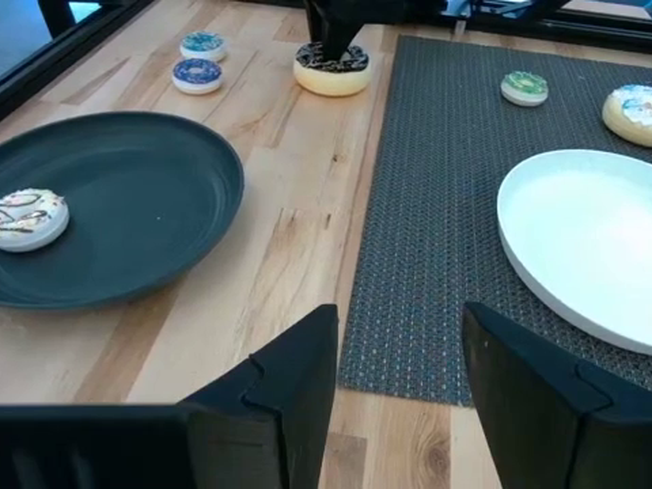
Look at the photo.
**Question:** What's the sideways correction so the jaws line up with the cream mini? [m]
**Answer:** Left: 0.225 m

**Question:** Estimate how much forward motion is left before the fingertips draw level with the cream mini. [m]
**Answer:** 0.168 m

